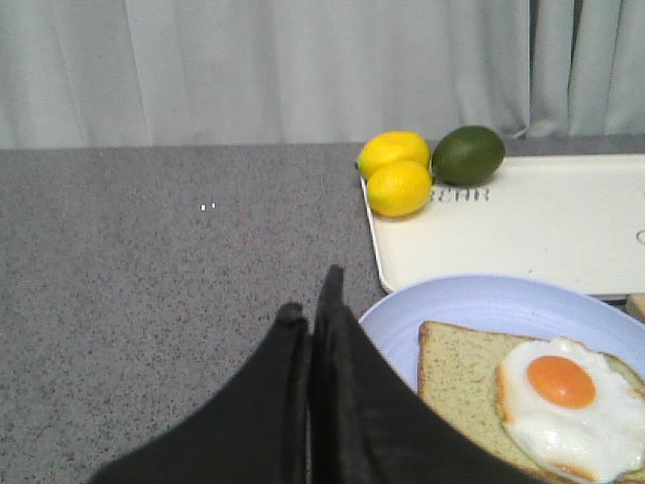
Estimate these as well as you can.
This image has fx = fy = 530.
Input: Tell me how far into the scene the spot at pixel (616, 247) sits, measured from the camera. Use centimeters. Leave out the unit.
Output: 50.8
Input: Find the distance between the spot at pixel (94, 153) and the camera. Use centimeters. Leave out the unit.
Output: 72.6
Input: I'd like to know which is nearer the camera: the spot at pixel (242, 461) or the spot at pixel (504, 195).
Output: spot at pixel (242, 461)
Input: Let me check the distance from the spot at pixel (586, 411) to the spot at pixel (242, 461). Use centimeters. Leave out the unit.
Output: 30.9
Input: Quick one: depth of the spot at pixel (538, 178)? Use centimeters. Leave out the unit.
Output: 63.2
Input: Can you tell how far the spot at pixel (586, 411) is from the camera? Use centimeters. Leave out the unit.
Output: 31.5
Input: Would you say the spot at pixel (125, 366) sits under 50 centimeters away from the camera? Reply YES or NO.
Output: YES
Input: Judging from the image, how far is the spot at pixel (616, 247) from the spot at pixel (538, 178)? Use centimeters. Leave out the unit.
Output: 15.0
